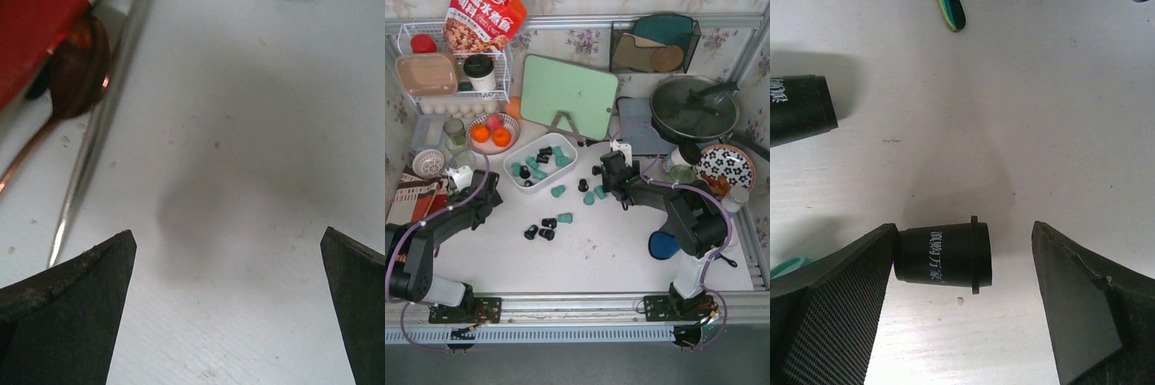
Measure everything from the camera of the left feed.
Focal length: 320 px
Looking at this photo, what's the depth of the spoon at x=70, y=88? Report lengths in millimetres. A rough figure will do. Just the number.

169

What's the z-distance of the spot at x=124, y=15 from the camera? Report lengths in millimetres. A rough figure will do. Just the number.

172

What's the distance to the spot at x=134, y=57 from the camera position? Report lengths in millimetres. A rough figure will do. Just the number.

175

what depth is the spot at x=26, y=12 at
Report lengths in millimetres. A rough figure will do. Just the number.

156

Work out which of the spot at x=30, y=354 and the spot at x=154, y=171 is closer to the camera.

spot at x=30, y=354

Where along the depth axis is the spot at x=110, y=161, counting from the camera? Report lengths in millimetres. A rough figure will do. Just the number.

179

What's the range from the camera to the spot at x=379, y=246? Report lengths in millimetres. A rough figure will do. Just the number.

167

